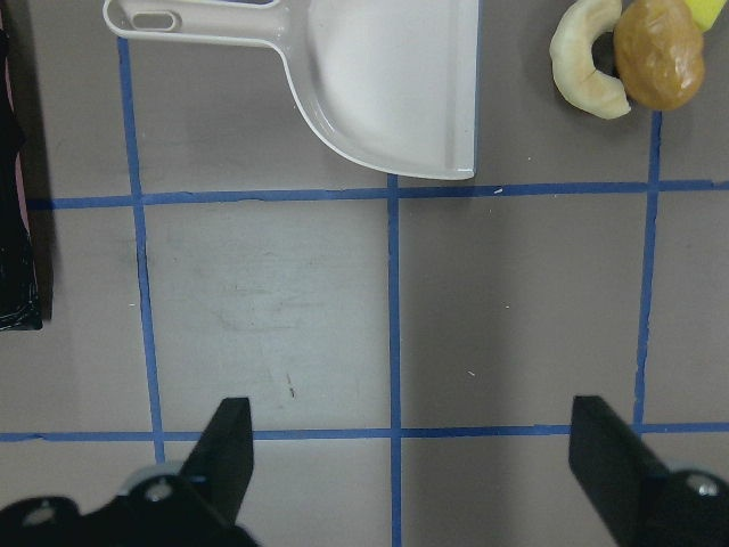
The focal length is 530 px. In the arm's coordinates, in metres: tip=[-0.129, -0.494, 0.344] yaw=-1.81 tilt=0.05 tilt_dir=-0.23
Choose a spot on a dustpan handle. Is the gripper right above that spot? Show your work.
Dustpan handle: at (206, 22)
Where the gripper would land: (394, 256)
Error right in the picture ≈ -0.139 m
Error up in the picture ≈ 0.189 m
Picture right, in the arm's axes = (cos(yaw), sin(yaw)) = (cos(-1.81), sin(-1.81)) = (-0.237, -0.972)
Picture up, in the arm's axes = (-sin(yaw), cos(yaw)) = (0.972, -0.237)
Move = error right × picture right + error up × picture up = -0.139 × (-0.237, -0.972) + 0.189 × (0.972, -0.237) = (0.217, 0.090) m
Target = tip + move = (-0.129, -0.494) + (0.217, 0.090) = (0.088, -0.404) m
Length of the move = √(0.217² + 0.090²) = 0.235 m
Lined up (within 0.02 m)? 0.235 ≥ 0.02, so no
